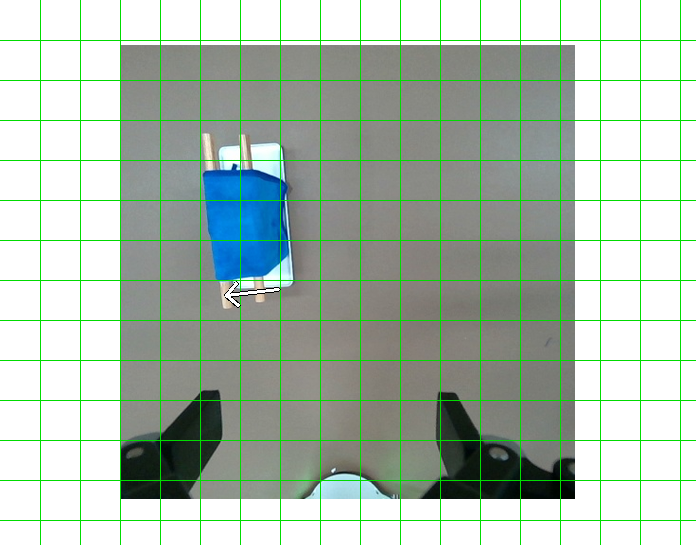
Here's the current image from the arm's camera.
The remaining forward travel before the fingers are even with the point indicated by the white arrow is 14 inches.
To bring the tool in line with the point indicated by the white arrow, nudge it left.
